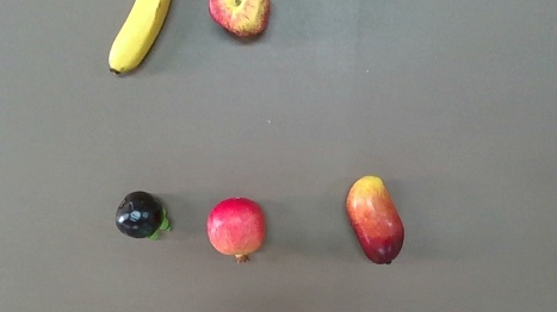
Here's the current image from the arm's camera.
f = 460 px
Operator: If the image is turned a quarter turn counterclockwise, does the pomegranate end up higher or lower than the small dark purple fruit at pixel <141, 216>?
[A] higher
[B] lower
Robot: [A]
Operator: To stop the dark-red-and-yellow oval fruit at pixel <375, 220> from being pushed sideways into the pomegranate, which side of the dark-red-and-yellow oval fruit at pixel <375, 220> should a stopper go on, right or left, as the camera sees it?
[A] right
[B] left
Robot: [B]
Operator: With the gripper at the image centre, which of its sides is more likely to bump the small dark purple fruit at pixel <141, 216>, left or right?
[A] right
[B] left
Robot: [B]
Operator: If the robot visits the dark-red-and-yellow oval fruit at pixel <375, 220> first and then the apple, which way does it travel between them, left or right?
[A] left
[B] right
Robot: [A]
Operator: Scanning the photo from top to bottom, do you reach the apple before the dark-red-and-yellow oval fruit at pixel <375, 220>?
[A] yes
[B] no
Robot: [A]
